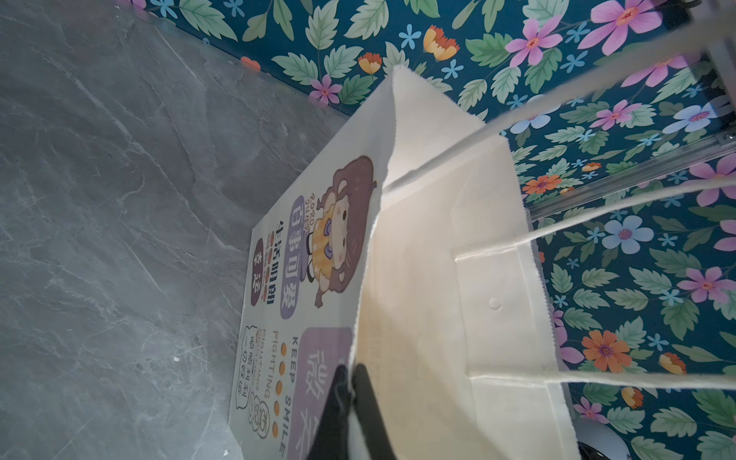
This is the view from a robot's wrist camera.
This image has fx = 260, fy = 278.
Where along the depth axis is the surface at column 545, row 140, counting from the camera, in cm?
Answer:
Roughly 56.0cm.
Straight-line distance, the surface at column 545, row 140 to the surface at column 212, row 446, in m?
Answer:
Roughly 0.748m.
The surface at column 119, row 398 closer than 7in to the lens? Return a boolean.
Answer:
False
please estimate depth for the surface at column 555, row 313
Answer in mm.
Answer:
Roughly 713mm.
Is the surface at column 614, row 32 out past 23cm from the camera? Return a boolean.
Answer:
True
